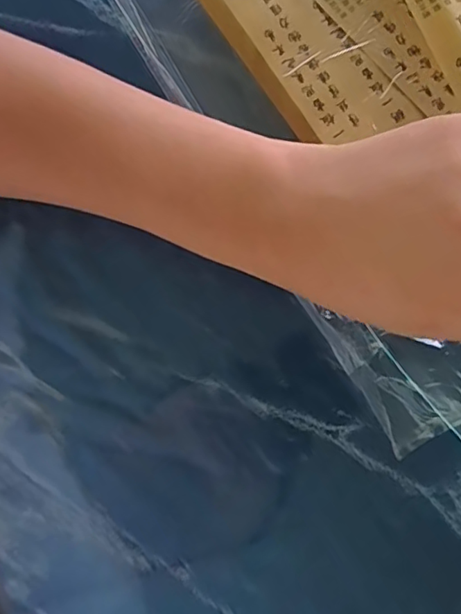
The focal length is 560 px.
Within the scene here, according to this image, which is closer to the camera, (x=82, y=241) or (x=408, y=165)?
(x=408, y=165)

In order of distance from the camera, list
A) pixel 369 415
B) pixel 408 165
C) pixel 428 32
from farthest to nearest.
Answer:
pixel 369 415, pixel 428 32, pixel 408 165

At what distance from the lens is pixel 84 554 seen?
0.312 m

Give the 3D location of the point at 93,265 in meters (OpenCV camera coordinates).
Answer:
(-0.073, -0.025, 0.321)

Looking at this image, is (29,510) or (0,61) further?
(29,510)

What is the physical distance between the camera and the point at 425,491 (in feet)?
0.951

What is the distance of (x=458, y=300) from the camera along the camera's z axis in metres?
0.180

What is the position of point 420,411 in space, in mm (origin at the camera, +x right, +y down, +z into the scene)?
(87, 46, 255)

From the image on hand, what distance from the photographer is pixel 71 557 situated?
312mm

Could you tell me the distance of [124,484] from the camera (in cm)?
31.2

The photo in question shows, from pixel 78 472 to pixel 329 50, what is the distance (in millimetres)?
246

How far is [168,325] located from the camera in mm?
311

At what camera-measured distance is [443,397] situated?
0.252 m

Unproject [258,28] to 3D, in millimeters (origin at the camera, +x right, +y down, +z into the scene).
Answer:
(13, -141, 263)

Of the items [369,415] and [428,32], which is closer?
[428,32]

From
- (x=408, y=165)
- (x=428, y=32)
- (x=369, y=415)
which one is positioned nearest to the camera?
(x=408, y=165)

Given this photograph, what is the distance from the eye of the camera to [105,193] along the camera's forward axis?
0.237 meters

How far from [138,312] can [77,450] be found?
0.238ft

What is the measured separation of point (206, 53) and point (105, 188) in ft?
0.466

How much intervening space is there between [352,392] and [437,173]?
0.495ft

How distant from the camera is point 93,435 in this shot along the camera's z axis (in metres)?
0.315

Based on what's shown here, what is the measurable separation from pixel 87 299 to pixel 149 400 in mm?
64

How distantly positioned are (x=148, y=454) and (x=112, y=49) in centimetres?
23.5
